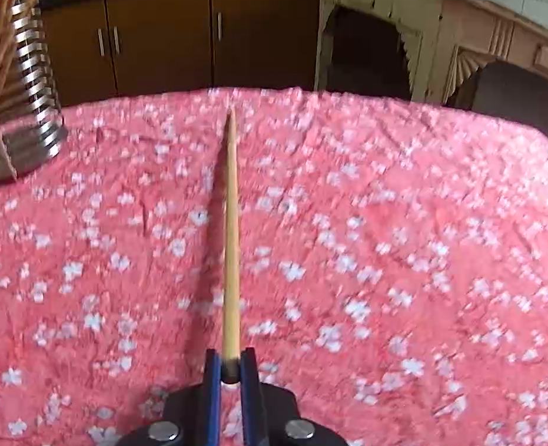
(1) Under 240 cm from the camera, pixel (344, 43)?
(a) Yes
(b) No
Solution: (a)
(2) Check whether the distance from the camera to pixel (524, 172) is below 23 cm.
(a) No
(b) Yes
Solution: (a)
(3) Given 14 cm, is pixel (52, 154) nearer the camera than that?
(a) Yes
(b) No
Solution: (b)
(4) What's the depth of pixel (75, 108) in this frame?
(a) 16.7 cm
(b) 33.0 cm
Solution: (b)
